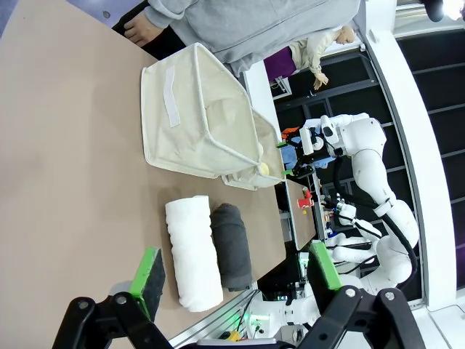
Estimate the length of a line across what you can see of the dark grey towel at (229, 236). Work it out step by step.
True span ≈ 21.0 cm
Opposite edges: (223, 203), (239, 290)
Span in the image = √((239 - 223)² + (290 - 203)²) = 88 px
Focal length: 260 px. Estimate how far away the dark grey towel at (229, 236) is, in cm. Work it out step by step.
Distance = focal length · true span / span in the image = 260 · 21.0 / 88 = 62.0 cm
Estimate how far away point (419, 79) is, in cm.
349.7
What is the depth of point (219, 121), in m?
0.72
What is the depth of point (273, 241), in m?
1.07
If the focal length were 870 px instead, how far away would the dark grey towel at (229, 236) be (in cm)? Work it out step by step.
Distance = focal length · true span / span in the image = 870 · 21.0 / 88 = 207.6 cm
